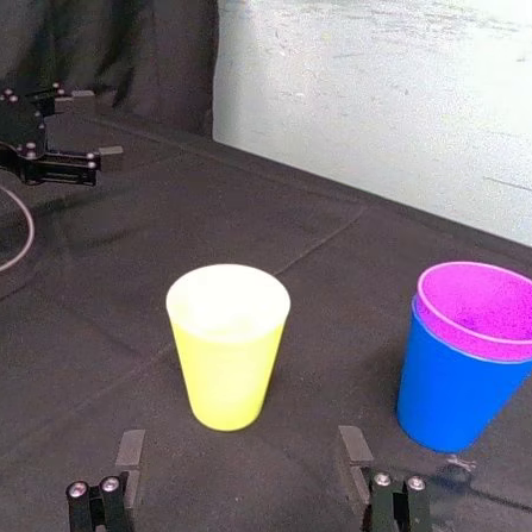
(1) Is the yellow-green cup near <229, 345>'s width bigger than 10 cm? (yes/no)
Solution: no
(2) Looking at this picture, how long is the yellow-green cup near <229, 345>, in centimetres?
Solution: close to 9.4 cm
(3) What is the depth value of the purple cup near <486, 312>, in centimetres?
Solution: That's 25.8 cm.
